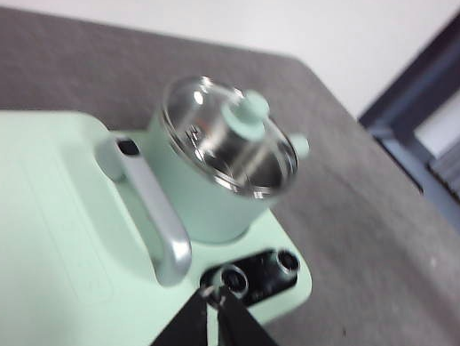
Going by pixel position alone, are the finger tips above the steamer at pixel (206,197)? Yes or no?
No.
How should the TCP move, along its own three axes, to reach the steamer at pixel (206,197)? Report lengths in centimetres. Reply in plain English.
Measured from the fingertips in the gripper's own frame, the steamer at pixel (206,197) lies 0.7 centimetres left, 5.1 centimetres down and 23.6 centimetres forward.
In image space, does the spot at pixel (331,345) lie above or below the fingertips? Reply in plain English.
In the shot, the spot at pixel (331,345) is below the fingertips.
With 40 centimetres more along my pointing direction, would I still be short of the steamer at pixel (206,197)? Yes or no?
No
